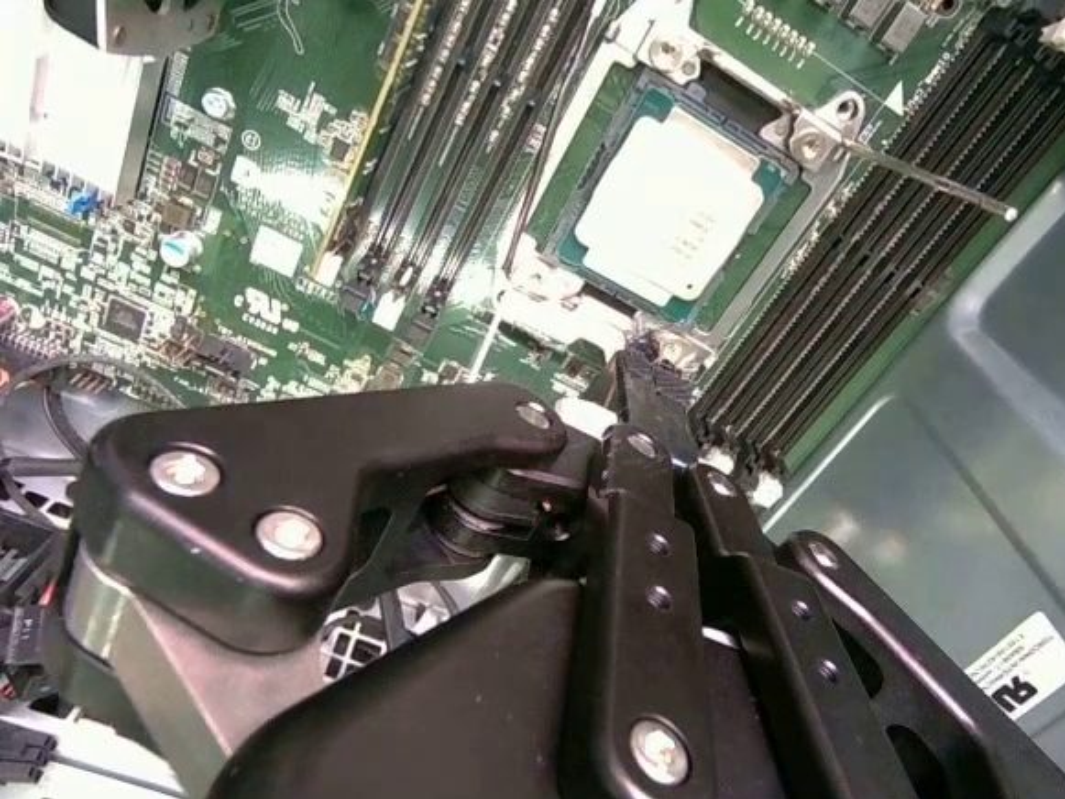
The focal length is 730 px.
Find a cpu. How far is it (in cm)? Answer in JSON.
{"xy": [677, 200], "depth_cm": 20.1}
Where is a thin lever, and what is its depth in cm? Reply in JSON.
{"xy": [926, 180], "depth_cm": 15.8}
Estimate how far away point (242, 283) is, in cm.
22.2
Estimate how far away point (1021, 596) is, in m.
0.160
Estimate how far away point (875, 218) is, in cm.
21.0
